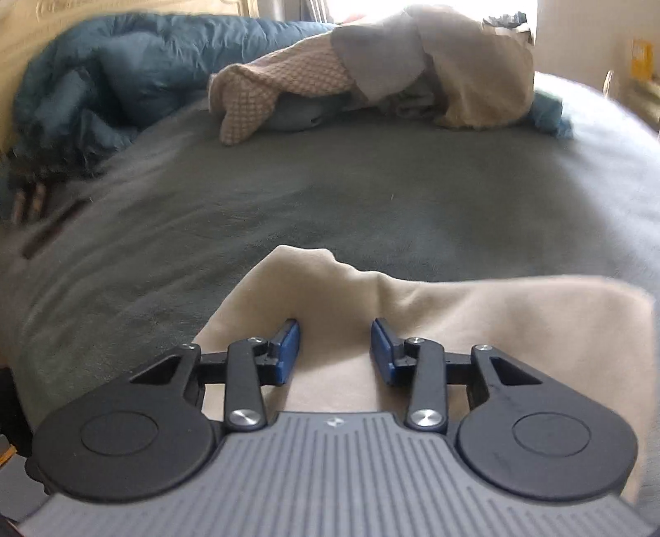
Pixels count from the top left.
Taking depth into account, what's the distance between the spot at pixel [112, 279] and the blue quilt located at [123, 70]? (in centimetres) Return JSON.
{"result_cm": 67.9}

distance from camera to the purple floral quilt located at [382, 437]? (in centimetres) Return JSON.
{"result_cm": null}

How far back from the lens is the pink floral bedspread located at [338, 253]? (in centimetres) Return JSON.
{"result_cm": null}

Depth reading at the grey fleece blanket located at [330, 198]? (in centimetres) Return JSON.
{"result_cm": 33.1}

